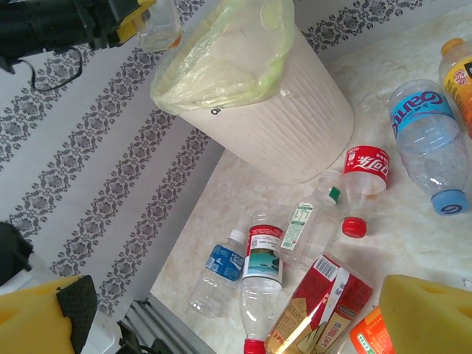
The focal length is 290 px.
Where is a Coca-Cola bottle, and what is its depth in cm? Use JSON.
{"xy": [366, 164], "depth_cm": 39.9}
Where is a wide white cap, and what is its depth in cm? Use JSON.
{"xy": [237, 235], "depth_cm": 55.2}
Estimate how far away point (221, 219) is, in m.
0.71
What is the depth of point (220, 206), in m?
0.74
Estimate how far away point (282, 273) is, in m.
0.45
